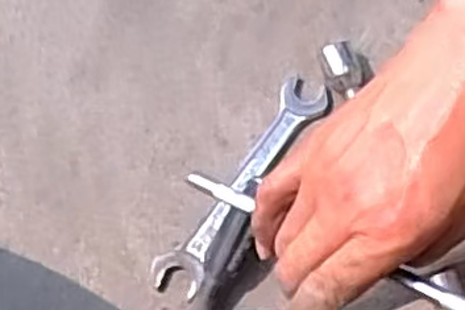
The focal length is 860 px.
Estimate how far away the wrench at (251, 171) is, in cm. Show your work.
Edge pixels: (314, 86), (163, 291)
Actual size parallel to the image plane ~ 18.4 cm
Size in the image = sqrt((314 - 163)**2 + (291 - 86)**2) = 255 px
Distance from the camera = focal length * actual size / size in the image = 860 * 18.4 / 255 = 62.1 cm
